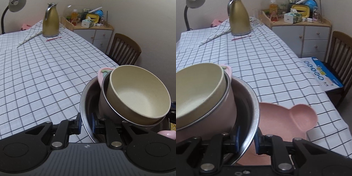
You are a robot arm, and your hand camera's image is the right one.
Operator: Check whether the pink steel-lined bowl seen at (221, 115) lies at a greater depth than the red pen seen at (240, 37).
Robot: No
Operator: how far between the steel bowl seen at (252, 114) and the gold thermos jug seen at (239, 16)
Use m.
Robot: They're about 0.791 m apart.
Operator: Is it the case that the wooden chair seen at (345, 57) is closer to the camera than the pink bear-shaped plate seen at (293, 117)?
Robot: No
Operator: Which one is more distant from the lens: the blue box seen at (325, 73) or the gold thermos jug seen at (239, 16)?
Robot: Probably the blue box.
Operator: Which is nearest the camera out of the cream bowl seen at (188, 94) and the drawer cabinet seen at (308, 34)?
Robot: The cream bowl sits closer.
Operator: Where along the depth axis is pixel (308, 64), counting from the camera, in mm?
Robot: Its depth is about 1048 mm.
